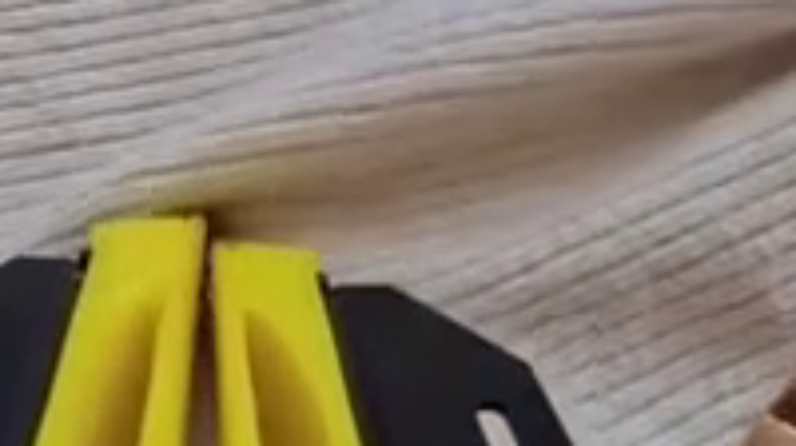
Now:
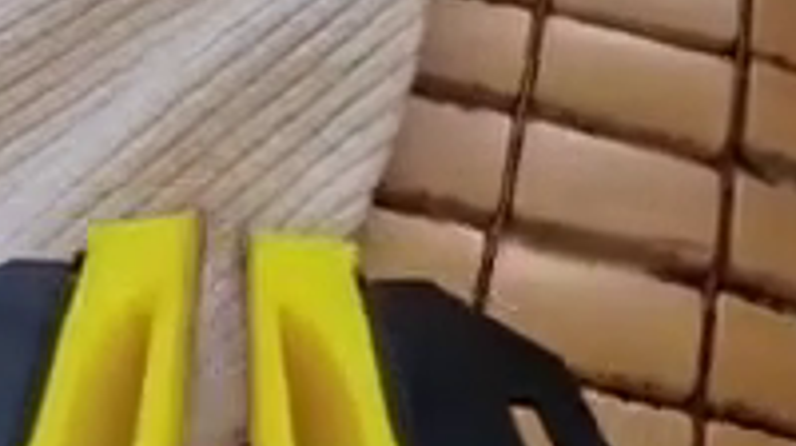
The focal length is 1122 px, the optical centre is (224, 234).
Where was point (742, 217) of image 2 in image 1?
out of view
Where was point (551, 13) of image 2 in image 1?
out of view
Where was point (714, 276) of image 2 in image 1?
out of view
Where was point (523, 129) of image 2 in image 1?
out of view
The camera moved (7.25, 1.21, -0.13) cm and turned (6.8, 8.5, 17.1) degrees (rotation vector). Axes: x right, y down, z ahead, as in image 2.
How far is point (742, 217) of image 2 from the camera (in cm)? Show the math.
Match in image 1: out of view, so can't triangulate
Depth by eye ≈ 21.3 cm
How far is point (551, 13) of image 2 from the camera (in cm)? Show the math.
Match in image 1: out of view, so can't triangulate
Depth by eye ≈ 23.2 cm
